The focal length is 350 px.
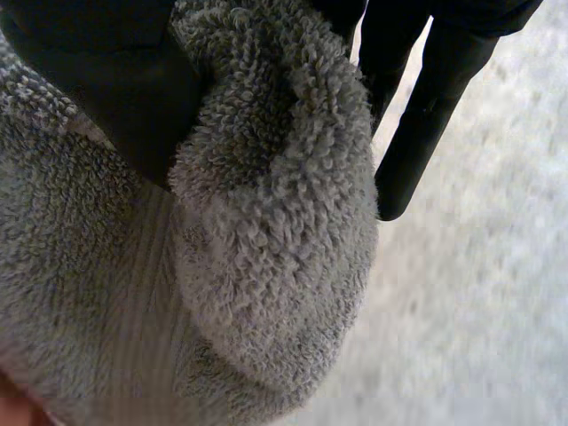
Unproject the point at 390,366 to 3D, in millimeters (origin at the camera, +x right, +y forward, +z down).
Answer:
(142, 453, 205)

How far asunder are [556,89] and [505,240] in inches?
12.20

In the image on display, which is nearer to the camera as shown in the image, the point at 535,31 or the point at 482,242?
the point at 482,242

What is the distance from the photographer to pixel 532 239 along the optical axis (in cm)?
51.7

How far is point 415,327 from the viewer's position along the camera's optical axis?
47.0 centimetres

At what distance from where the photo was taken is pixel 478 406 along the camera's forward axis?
1.461 ft

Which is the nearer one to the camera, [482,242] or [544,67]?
[482,242]

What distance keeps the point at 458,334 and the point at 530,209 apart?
22.9 centimetres

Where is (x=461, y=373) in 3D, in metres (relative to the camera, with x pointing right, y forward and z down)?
(0.237, 0.456, 0.215)

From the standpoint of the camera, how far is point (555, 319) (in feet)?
1.588

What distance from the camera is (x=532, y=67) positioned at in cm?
61.5

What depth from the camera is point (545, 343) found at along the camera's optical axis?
474 millimetres

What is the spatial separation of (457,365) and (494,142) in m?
0.351

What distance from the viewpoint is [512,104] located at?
1.931ft

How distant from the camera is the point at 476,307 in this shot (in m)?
0.482

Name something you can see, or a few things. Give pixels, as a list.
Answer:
- towel [265,266]

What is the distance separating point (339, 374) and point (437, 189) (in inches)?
12.02
